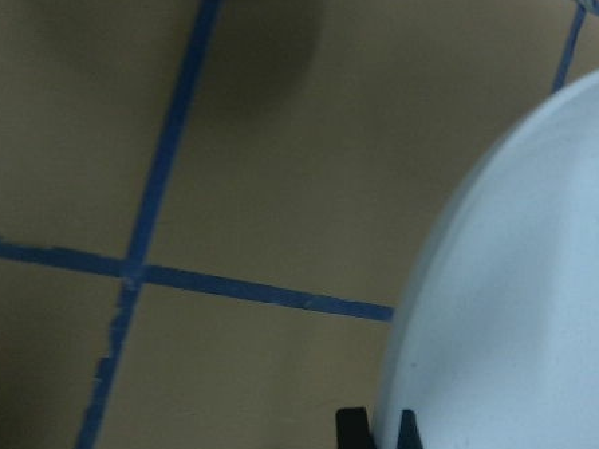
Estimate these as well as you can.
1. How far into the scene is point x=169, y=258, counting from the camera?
313 mm
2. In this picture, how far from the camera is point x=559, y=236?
199 mm
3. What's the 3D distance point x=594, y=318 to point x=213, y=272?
184 mm
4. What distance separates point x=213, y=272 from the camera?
323 mm
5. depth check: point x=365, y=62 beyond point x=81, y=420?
yes
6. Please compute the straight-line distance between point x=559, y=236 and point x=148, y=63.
201 mm
